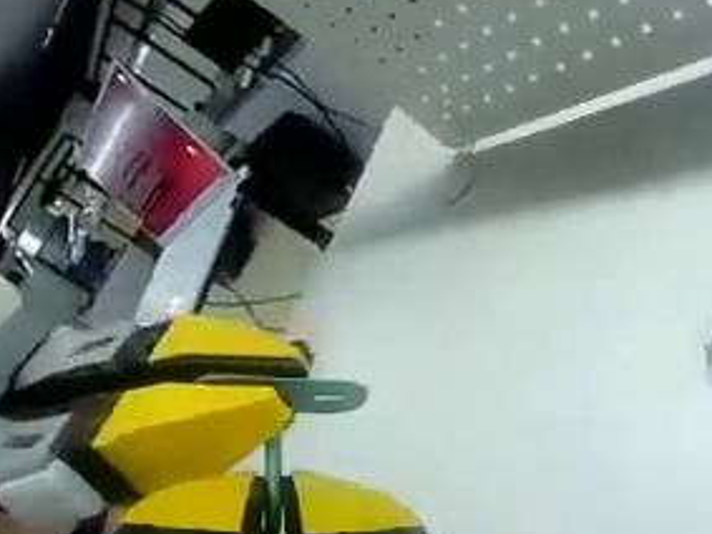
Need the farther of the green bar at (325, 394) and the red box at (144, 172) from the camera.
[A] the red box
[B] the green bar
A
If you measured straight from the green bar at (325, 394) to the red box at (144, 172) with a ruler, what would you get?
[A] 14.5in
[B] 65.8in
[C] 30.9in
C
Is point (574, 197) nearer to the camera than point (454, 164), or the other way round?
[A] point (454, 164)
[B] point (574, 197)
B
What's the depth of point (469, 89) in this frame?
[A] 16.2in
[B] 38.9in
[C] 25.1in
A
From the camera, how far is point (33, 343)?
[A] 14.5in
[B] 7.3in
B
